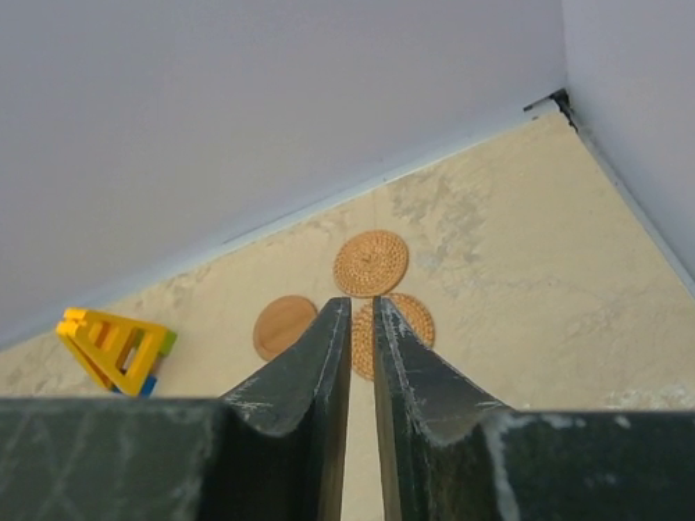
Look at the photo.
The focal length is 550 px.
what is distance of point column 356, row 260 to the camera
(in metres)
0.705 metres.

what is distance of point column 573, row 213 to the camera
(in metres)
0.623 metres.

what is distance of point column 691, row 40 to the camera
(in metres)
0.408 metres.

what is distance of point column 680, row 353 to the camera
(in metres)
0.504 metres.

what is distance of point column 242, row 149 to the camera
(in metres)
0.717 metres.

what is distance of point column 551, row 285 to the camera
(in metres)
0.588 metres.

